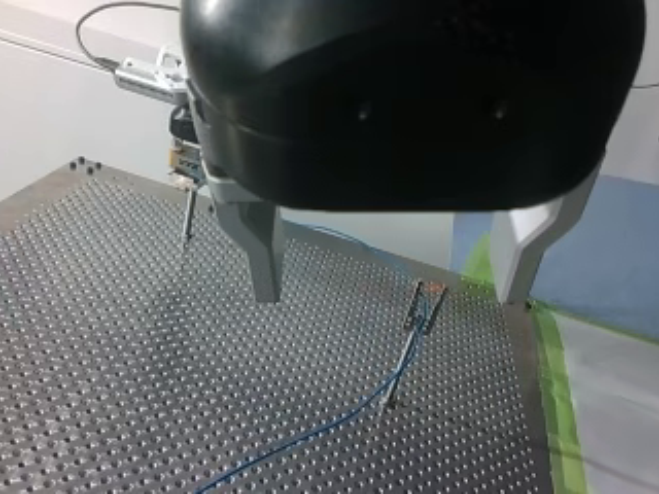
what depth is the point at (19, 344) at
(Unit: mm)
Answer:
666 millimeters
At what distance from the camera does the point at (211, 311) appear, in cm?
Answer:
80.7 centimeters
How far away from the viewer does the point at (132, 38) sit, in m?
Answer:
1.717 meters
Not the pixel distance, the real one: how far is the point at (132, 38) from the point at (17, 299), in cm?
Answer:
117.8 centimeters
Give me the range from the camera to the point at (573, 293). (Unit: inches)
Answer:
46.5 inches
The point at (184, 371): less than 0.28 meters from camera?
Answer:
no
